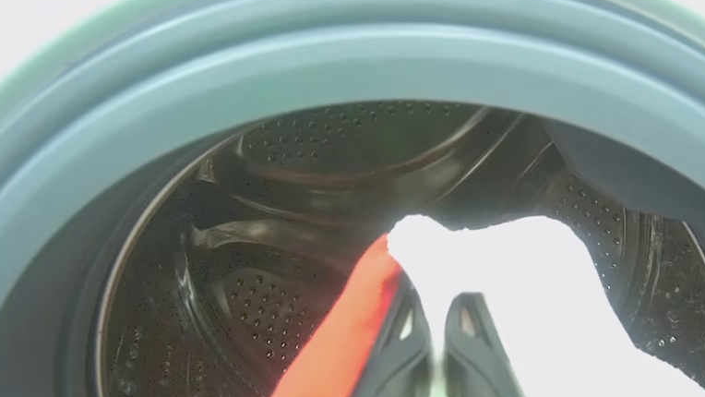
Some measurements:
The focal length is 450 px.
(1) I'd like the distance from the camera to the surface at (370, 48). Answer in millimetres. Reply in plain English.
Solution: From the lens, the surface at (370, 48) is about 101 mm away.
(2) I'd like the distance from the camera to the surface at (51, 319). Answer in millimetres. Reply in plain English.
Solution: From the lens, the surface at (51, 319) is about 201 mm away.
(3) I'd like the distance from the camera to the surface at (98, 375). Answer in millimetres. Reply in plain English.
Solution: From the lens, the surface at (98, 375) is about 247 mm away.
